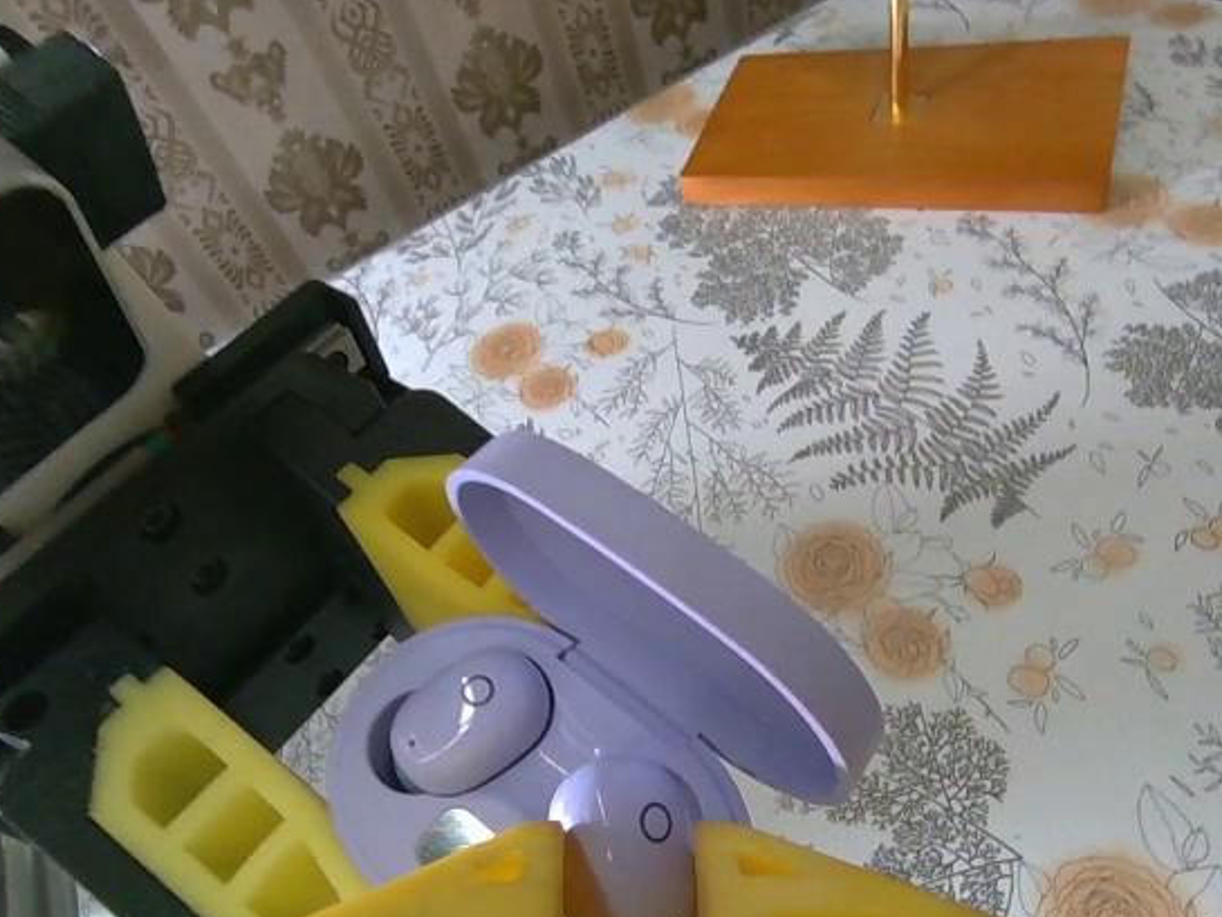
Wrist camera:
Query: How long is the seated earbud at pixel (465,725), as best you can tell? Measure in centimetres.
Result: About 2cm
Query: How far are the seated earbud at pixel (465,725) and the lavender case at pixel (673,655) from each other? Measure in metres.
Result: About 0.03m
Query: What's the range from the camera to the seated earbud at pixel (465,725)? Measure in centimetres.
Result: About 11cm
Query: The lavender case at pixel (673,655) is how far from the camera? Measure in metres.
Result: About 0.12m
